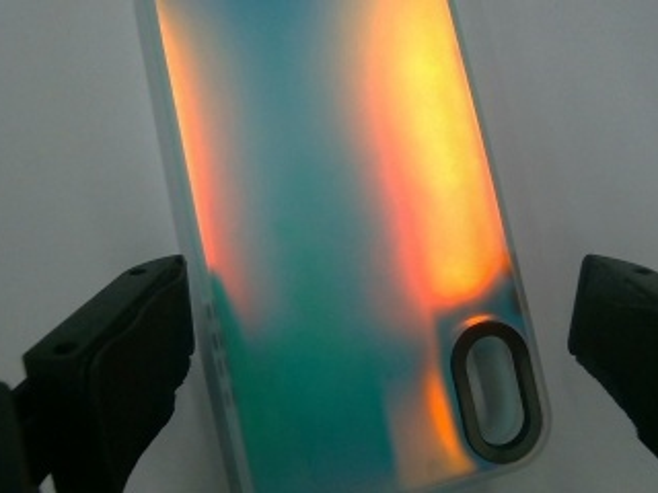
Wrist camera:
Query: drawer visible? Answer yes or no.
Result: No.
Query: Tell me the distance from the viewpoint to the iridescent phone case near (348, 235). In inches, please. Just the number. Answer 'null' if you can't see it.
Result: 4.4
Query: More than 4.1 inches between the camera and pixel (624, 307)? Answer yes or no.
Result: No.
